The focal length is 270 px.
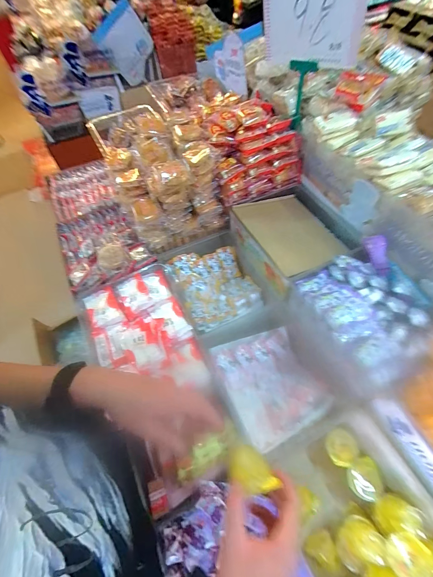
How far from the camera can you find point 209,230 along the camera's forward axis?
841 millimetres

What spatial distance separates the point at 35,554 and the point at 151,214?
676 millimetres

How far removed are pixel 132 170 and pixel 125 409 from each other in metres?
0.68

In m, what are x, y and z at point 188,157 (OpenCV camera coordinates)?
(-0.076, -0.351, 0.713)

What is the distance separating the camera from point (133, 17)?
4.417ft

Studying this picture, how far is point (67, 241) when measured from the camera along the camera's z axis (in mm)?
855

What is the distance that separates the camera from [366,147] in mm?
644

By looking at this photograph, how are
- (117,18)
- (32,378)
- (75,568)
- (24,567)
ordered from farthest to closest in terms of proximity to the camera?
(117,18) > (32,378) > (75,568) > (24,567)

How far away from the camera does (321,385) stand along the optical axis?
2.109 ft

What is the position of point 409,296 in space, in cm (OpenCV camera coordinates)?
(42.0, 1.8, 58.1)

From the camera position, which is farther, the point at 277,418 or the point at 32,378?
the point at 277,418

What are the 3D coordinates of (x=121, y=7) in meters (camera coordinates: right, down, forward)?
(-0.454, -1.343, 1.273)

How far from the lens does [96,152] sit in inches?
66.68

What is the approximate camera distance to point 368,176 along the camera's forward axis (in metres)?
0.60

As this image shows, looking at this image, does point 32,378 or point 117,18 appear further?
point 117,18

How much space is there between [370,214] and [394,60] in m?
0.42

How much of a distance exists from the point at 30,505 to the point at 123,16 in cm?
187.3

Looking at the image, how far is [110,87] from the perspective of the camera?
1.54 meters

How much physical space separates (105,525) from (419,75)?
1.13 metres

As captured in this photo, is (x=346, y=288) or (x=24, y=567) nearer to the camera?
(x=24, y=567)

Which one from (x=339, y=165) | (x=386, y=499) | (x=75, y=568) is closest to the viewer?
(x=75, y=568)

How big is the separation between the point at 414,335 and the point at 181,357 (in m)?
0.50

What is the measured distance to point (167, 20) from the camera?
1.42 metres
